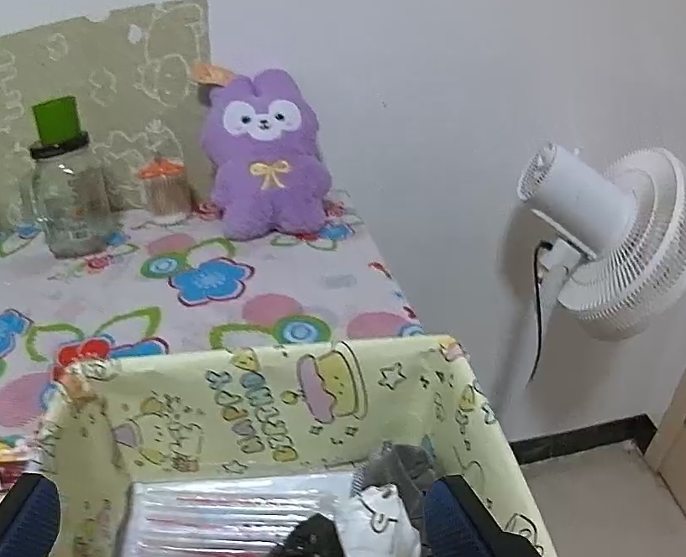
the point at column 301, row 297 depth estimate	471 mm
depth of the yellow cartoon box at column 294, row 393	247 mm
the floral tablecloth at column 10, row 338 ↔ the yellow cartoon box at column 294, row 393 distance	322 mm
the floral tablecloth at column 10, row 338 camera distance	404 mm
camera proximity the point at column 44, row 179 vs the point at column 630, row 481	the point at column 44, row 179
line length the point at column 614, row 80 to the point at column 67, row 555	924 mm
